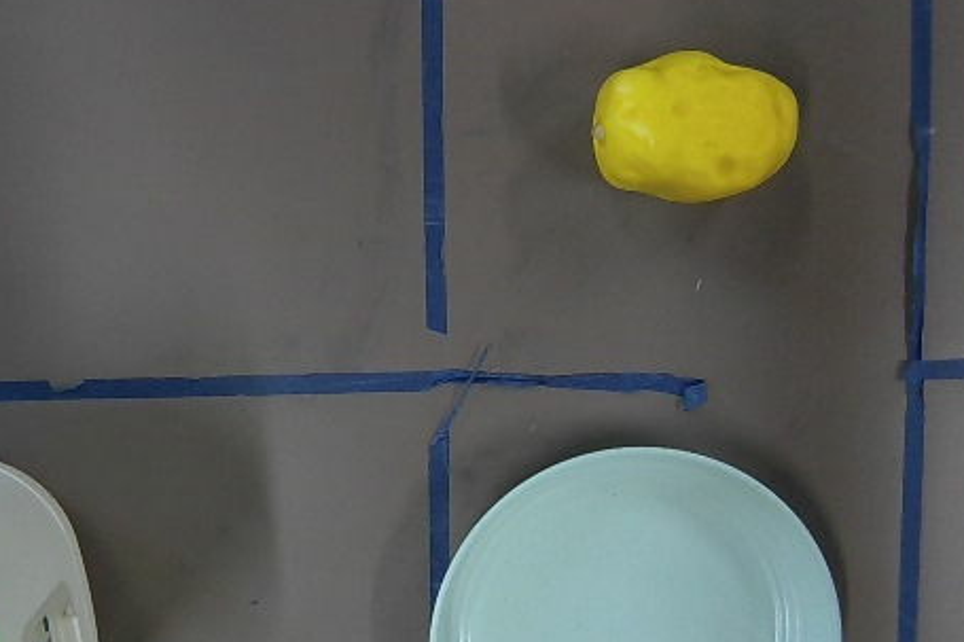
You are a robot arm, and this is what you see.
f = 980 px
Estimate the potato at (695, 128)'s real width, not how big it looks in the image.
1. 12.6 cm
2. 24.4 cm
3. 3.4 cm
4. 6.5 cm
4. 6.5 cm
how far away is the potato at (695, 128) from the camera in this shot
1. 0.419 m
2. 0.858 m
1. 0.419 m
